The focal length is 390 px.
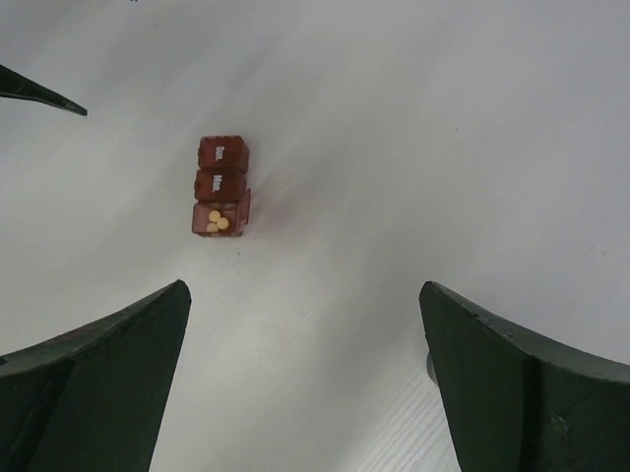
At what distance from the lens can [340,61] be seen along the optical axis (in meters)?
0.351

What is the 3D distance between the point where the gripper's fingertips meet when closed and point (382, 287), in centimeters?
16.9

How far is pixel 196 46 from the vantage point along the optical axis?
379 mm

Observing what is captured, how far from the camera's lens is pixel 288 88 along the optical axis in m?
0.354

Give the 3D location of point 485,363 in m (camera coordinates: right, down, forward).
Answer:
(0.043, 0.031, 0.096)

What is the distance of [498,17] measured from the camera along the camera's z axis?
0.335 m

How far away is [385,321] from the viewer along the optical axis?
30.1cm

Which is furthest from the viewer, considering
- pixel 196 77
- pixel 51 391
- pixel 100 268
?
pixel 196 77

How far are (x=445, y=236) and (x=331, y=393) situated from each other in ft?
0.500

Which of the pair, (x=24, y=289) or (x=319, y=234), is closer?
(x=319, y=234)

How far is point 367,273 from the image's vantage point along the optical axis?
0.310 m

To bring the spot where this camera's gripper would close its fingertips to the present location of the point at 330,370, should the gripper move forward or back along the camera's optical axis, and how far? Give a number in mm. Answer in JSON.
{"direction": "forward", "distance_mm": 151}

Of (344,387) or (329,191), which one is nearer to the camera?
(344,387)

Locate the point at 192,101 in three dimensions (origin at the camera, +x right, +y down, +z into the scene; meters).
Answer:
(-0.117, -0.132, 0.367)

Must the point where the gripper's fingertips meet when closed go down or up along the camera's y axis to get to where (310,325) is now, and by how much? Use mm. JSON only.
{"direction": "down", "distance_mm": 49}

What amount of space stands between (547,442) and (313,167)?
11.24 inches

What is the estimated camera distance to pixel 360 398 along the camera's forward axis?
11.54 inches

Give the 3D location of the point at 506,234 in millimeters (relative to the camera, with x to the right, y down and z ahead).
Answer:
(150, -4, 300)

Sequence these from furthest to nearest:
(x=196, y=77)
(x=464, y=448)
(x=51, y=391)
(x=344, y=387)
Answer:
(x=196, y=77)
(x=344, y=387)
(x=464, y=448)
(x=51, y=391)

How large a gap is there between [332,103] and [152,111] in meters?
0.176

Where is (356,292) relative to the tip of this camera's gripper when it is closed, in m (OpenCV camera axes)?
(0.037, 0.022, 0.160)

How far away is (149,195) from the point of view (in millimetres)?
354

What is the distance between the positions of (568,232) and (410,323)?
0.139m

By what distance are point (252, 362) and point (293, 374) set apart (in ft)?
0.115

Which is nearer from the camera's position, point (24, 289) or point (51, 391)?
point (51, 391)

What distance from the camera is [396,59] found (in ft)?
1.125

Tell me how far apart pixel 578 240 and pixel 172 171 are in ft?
1.129
